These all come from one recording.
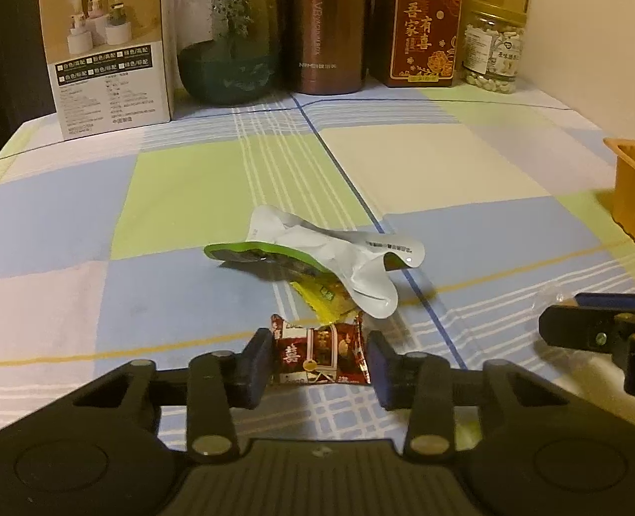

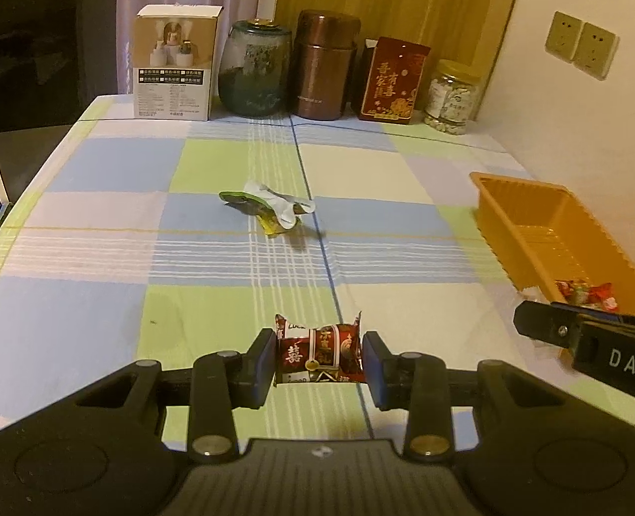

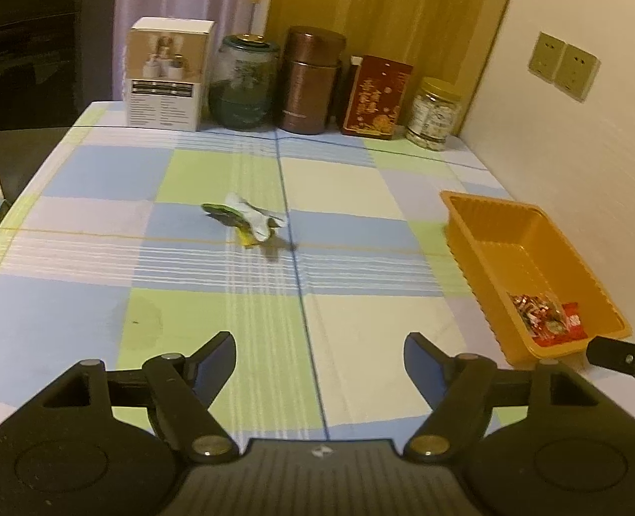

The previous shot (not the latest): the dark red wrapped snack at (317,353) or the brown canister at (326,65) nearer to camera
the dark red wrapped snack
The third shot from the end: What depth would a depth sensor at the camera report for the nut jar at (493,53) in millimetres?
446 millimetres
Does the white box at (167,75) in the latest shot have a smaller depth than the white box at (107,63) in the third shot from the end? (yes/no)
no
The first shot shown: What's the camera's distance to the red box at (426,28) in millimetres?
402 millimetres
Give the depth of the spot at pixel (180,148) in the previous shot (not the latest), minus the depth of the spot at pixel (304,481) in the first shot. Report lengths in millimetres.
446 millimetres
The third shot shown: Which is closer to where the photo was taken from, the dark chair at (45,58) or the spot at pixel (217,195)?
the spot at pixel (217,195)
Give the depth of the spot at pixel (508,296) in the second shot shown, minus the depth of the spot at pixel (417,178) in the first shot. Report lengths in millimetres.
94 millimetres
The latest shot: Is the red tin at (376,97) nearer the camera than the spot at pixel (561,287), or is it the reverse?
the spot at pixel (561,287)
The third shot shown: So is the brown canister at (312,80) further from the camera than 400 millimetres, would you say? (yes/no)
yes
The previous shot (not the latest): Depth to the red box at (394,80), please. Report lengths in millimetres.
619 millimetres
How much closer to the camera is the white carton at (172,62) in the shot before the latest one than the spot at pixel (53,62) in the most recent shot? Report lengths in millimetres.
99 millimetres
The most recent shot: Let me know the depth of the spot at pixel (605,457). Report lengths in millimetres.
45 millimetres
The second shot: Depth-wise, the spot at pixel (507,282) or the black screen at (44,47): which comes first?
the spot at pixel (507,282)
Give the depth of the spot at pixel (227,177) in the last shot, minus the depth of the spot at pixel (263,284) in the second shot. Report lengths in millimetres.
175 millimetres
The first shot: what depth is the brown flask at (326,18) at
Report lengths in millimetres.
364 millimetres
